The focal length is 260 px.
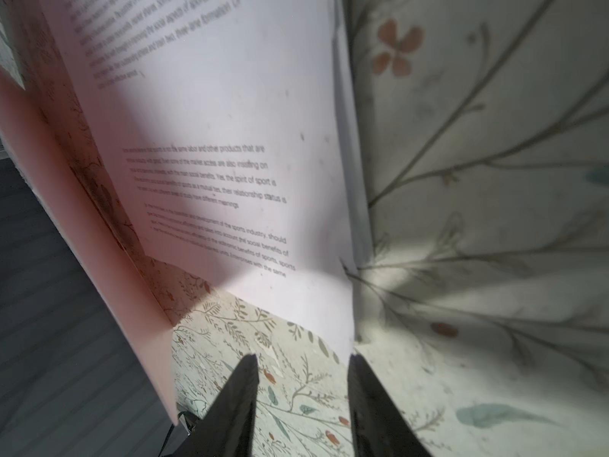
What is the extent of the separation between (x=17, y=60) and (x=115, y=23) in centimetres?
23.9

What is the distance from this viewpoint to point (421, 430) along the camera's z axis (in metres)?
0.114

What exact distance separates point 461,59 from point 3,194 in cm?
97.0

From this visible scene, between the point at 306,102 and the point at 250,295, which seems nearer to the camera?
the point at 306,102

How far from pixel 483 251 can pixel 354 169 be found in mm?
41

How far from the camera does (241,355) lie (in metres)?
0.214

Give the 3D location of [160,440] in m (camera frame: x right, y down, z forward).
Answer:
(-0.396, 0.544, 0.713)

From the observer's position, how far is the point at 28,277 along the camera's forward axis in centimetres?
62.4

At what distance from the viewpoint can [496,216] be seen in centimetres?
6.3

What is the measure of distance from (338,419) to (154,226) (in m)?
0.188

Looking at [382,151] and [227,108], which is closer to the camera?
[382,151]

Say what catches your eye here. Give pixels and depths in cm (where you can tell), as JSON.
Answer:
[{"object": "folder", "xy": [70, 198]}, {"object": "sheet", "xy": [228, 118], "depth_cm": 10.3}]

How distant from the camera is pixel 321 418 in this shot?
171 millimetres

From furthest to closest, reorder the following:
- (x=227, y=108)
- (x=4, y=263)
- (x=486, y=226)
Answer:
(x=4, y=263) > (x=227, y=108) > (x=486, y=226)

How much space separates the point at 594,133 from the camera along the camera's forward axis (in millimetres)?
48

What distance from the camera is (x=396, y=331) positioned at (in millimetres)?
99

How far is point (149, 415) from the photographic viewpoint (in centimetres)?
71.1

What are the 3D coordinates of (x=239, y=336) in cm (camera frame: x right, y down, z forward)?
(-5.0, 7.8, 20.0)
